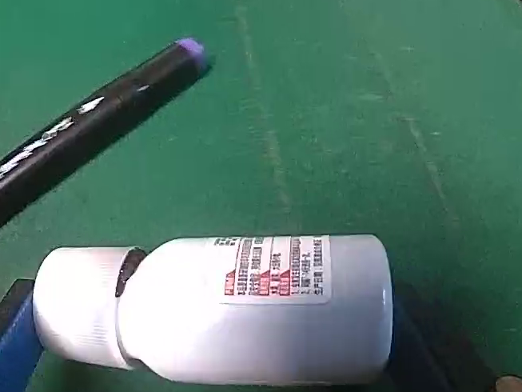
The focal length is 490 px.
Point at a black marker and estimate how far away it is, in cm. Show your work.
Position in the image: (125, 102)
Edge pixels: (19, 146), (50, 188)
Size in pixels = √((50 - 19)² + (188 - 146)²) = 52 px
Real size ≈ 1.7 cm
Depth = focal length · real size / size in pixels = 490 · 1.7 / 52 = 16.0 cm
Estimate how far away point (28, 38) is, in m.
0.209
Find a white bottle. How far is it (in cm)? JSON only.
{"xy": [293, 308], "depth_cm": 8.7}
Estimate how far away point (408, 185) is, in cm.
13.3
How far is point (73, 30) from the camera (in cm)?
20.6
